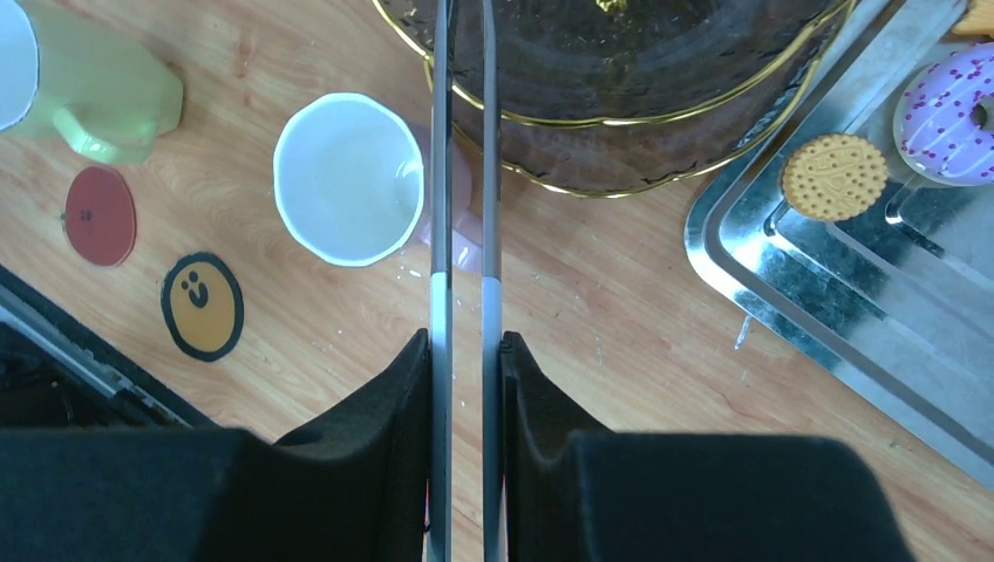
### If a tool must reach the purple doughnut from the side not facing the yellow-green mug, is that left or right, from the camera's view?
right

### To push the yellow-green mug away from the purple doughnut, should I put my hand on the left or right side of the yellow-green mug, as seen from the camera?
right

